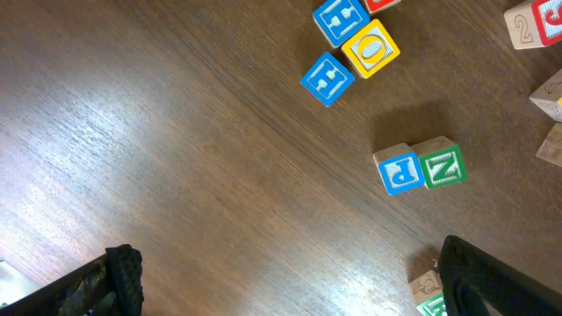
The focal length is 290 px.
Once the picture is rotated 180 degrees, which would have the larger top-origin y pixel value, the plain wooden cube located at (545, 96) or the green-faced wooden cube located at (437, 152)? The plain wooden cube.
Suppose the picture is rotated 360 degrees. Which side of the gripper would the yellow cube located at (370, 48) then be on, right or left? Right.
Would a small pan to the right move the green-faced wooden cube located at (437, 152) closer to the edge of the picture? No.
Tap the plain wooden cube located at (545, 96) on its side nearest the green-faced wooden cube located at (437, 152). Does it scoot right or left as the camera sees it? Right.
